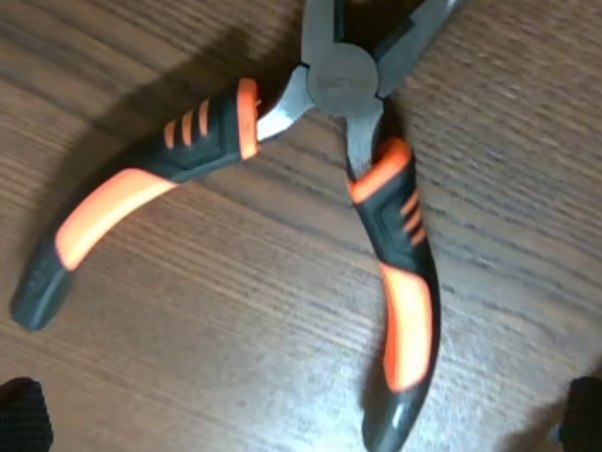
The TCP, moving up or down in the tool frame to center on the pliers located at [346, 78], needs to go 4.4 cm up.
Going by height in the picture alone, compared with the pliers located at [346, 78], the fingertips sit lower.
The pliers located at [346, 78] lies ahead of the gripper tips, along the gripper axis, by 5.5 cm.
